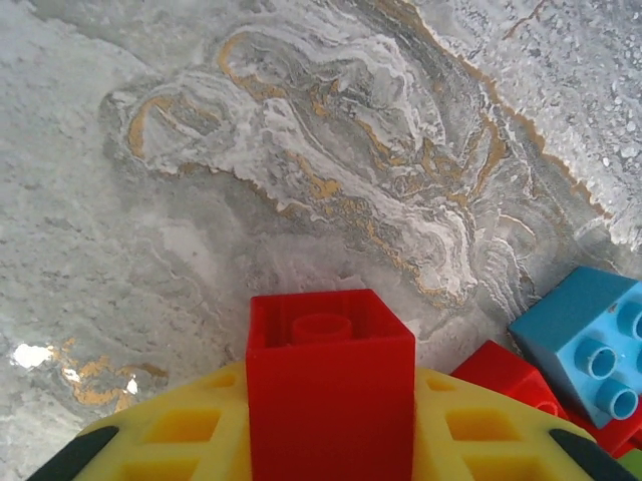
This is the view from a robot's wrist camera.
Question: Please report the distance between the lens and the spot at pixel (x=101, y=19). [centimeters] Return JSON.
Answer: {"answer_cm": 8.2}

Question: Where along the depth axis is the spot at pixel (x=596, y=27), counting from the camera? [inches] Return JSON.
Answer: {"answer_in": 4.4}

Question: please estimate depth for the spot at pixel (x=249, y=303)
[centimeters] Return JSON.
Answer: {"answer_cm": 10.0}

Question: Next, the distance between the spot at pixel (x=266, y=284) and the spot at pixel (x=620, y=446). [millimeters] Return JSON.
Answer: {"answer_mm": 108}

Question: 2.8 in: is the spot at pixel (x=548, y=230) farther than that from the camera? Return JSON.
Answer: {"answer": true}

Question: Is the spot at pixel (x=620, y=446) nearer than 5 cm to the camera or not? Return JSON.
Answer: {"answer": false}

